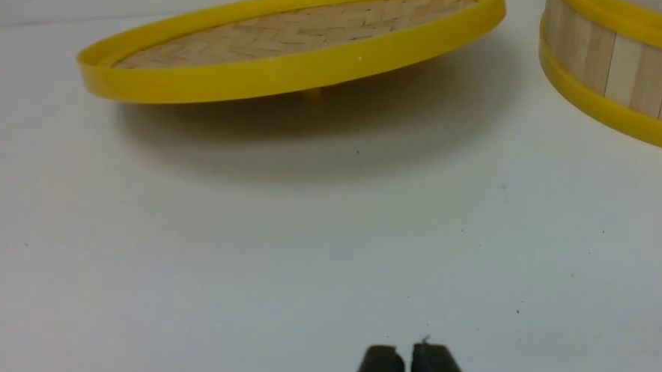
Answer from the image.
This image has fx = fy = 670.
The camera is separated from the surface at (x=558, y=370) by 262 mm.
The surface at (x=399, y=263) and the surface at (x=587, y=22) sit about 179 mm from each other.
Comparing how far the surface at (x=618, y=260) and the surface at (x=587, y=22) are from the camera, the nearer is the surface at (x=618, y=260).
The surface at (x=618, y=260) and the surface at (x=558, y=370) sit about 74 mm from each other.
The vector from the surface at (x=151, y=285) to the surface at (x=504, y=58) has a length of 283 mm.
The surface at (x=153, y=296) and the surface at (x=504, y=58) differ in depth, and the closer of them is the surface at (x=153, y=296).
